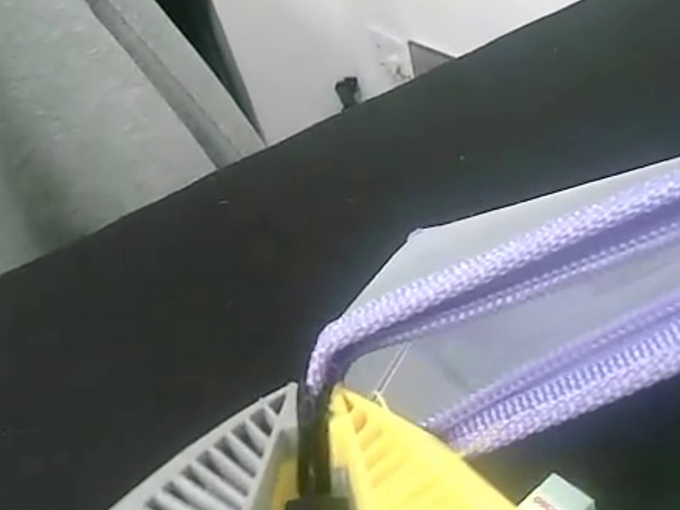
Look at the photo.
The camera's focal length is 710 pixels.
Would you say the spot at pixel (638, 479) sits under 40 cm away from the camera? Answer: yes
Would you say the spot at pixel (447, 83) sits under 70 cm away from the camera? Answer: yes
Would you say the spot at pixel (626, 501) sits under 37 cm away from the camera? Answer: yes
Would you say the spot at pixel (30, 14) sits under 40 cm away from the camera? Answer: no
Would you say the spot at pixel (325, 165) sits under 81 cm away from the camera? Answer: yes
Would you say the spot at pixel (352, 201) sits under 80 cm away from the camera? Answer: yes
